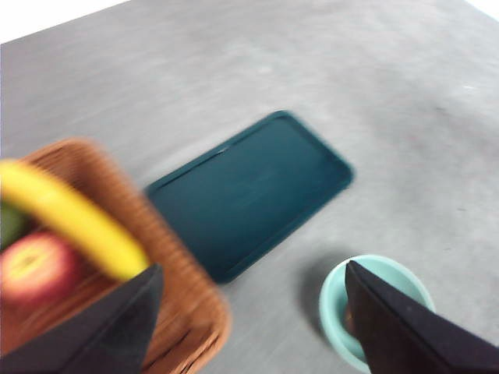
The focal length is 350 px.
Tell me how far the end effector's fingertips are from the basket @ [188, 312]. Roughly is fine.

0.28 metres

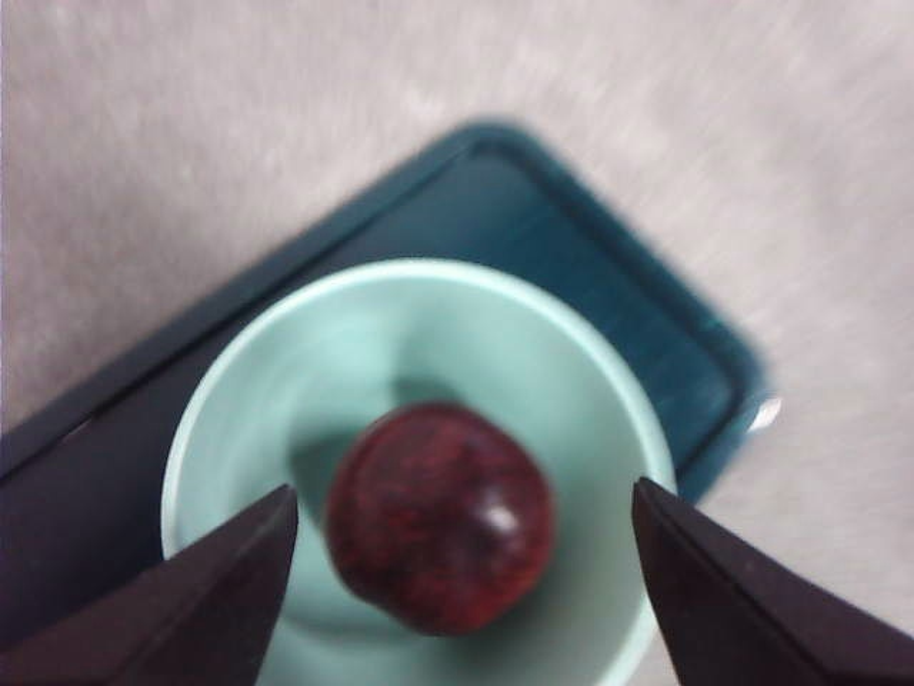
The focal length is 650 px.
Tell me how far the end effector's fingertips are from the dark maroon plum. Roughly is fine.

0.03 metres

